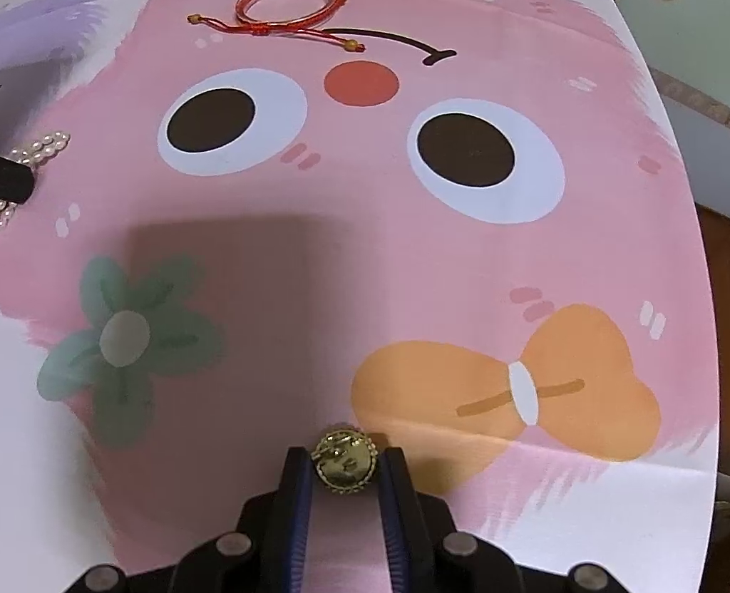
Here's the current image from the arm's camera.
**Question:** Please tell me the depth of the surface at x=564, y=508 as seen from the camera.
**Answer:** 4.7 in

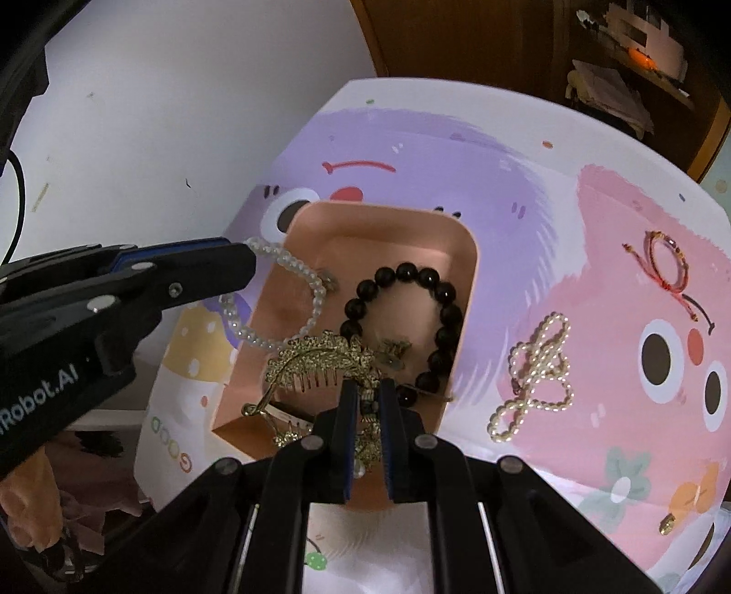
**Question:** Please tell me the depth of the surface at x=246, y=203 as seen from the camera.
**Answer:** 11.1 in

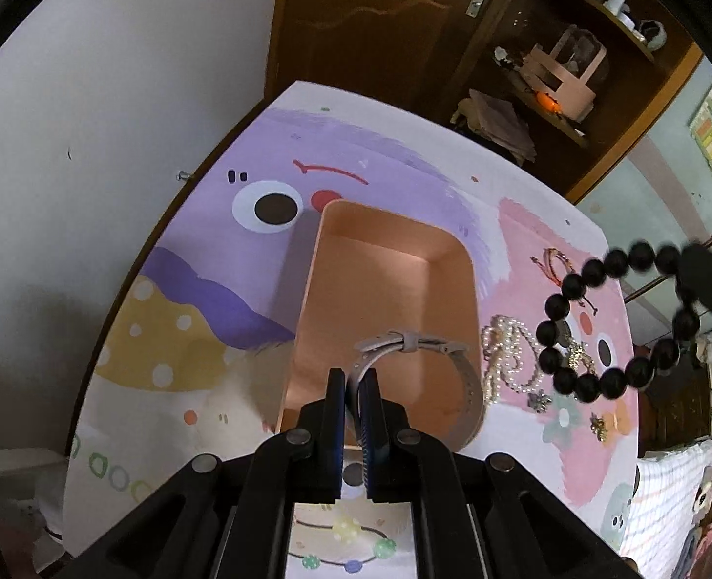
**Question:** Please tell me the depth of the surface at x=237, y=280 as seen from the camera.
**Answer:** 8.8 in

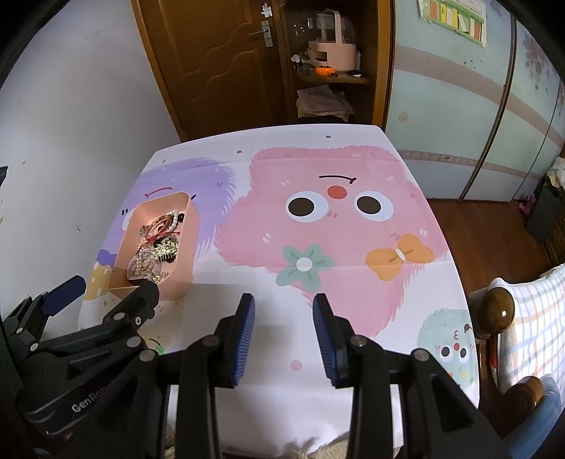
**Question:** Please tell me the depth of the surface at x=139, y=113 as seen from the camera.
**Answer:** 35.7 in

